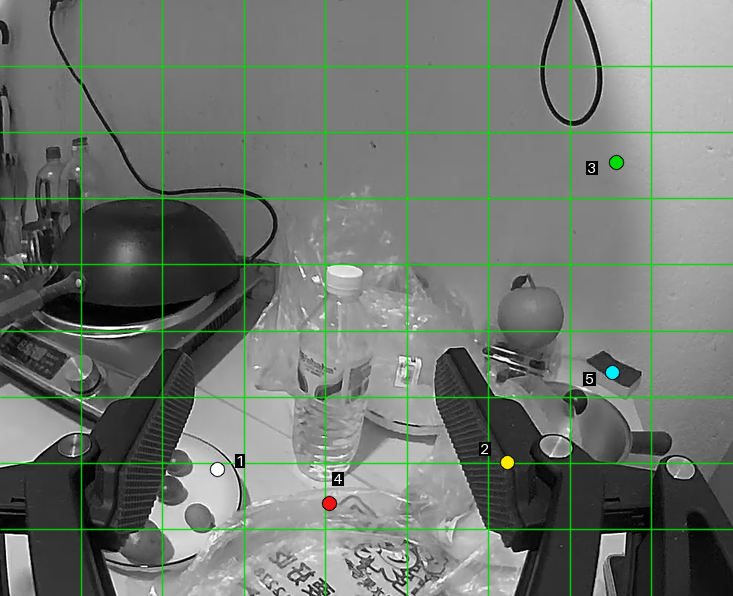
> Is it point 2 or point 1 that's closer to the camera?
Point 2.
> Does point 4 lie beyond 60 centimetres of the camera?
No.
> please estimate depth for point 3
58.4 centimetres.
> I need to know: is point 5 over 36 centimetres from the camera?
Yes.
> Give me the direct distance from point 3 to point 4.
58.6 centimetres.
